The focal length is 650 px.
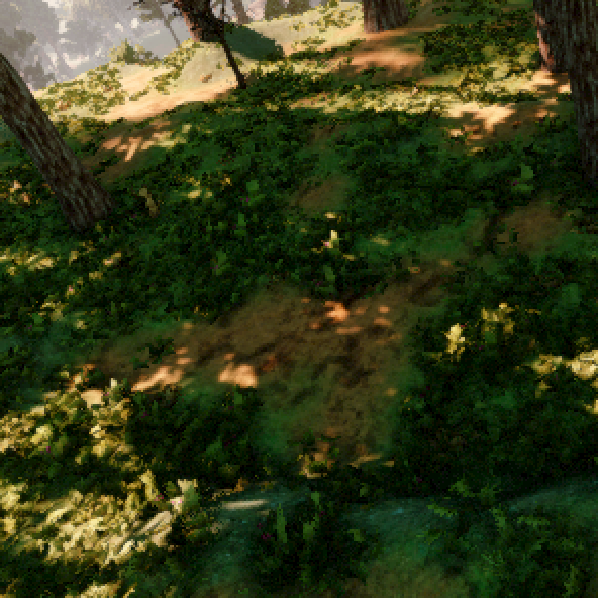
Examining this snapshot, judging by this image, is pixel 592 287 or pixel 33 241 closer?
pixel 592 287

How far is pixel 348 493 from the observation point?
783 centimetres

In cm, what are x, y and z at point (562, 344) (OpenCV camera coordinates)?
(369, 61, 881)

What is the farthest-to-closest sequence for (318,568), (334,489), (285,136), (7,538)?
(285,136)
(7,538)
(334,489)
(318,568)

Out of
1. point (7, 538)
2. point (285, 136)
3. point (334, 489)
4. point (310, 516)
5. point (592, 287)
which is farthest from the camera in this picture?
point (285, 136)

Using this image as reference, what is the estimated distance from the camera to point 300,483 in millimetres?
8493

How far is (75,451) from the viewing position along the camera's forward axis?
32.2ft

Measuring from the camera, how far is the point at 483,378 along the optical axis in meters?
8.95

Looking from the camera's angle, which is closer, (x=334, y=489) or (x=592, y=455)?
(x=592, y=455)

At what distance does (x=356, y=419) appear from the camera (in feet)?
30.7

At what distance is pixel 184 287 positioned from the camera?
503 inches

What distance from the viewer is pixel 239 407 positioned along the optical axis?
1000 centimetres

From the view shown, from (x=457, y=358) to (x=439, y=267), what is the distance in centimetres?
216

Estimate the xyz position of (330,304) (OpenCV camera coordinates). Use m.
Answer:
(0.59, 0.03, 11.38)

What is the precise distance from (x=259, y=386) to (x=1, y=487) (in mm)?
3566

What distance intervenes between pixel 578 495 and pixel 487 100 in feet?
33.9

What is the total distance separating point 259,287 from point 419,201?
347cm

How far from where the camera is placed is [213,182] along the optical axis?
580 inches

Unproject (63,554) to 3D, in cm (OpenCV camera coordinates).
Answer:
(-247, 267, 785)

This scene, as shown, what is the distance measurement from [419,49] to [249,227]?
868cm

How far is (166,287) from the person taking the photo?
42.2 feet

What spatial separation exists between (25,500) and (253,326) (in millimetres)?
4133

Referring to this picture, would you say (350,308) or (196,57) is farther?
(196,57)
